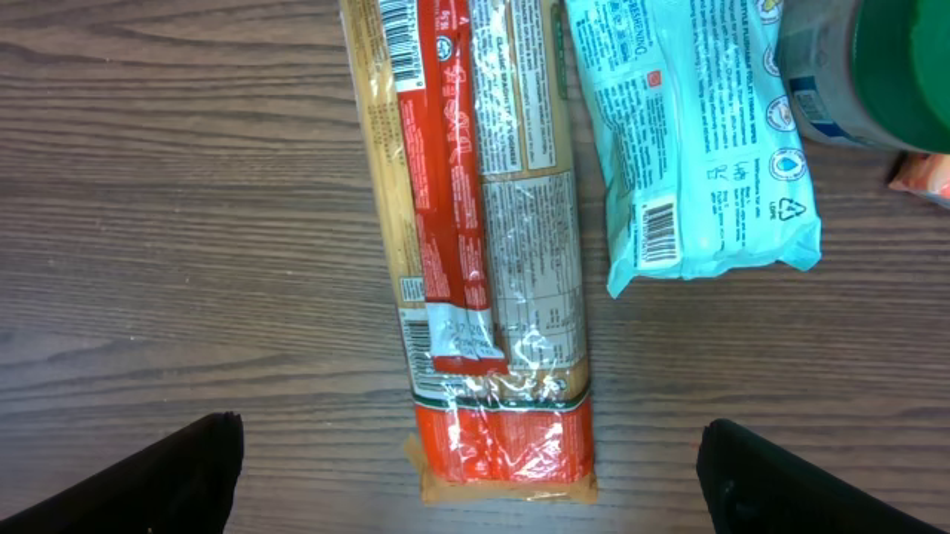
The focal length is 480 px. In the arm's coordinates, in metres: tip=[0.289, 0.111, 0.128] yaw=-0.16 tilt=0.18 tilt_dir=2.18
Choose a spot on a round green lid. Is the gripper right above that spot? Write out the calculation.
Round green lid: at (901, 30)
Spot straight below the gripper: (505, 279)
Gap right in the picture ~ 0.094 m
Gap up in the picture ~ 0.081 m
Picture right, in the arm's axes = (cos(yaw), sin(yaw)) = (cos(-0.16), sin(-0.16)) = (0.987, -0.159)
Picture up, in the arm's axes = (-sin(yaw), cos(yaw)) = (0.159, 0.987)
Move = gap right * picture right + gap up * picture up = 0.094 * (0.987, -0.159) + 0.081 * (0.159, 0.987) = (0.106, 0.065) m
New position = tip + move = (0.289, 0.111) + (0.106, 0.065) = (0.395, 0.176) m
Length of the move = sqrt(0.106**2 + 0.065**2) = 0.124 m
Lined up (within 0.02 m)? 0.124 >= 0.02, so no
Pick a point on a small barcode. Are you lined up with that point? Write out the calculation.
Small barcode: at (658, 223)
Spot straight below the gripper: (505, 279)
Gap right in the picture ~ 0.059 m
Gap up in the picture ~ 0.023 m
Picture right, in the arm's axes = (cos(yaw), sin(yaw)) = (cos(-0.16), sin(-0.16)) = (0.987, -0.159)
Picture up, in the arm's axes = (-sin(yaw), cos(yaw)) = (0.159, 0.987)
Move = gap right * picture right + gap up * picture up = 0.059 * (0.987, -0.159) + 0.023 * (0.159, 0.987) = (0.062, 0.013) m
New position = tip + move = (0.289, 0.111) + (0.062, 0.013) = (0.351, 0.124) m
Length of the move = sqrt(0.062**2 + 0.013**2) = 0.063 m
Lined up (within 0.02 m)? 0.063 >= 0.02, so no
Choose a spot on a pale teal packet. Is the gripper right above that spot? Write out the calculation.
Pale teal packet: at (710, 198)
Spot straight below the gripper: (505, 279)
Gap right in the picture ~ 0.076 m
Gap up in the picture ~ 0.033 m
Picture right, in the arm's axes = (cos(yaw), sin(yaw)) = (cos(-0.16), sin(-0.16)) = (0.987, -0.159)
Picture up, in the arm's axes = (-sin(yaw), cos(yaw)) = (0.159, 0.987)
Move = gap right * picture right + gap up * picture up = 0.076 * (0.987, -0.159) + 0.033 * (0.159, 0.987) = (0.080, 0.020) m
New position = tip + move = (0.289, 0.111) + (0.080, 0.020) = (0.369, 0.131) m
Length of the move = sqrt(0.080**2 + 0.020**2) = 0.082 m
Lined up (within 0.02 m)? 0.082 >= 0.02, so no
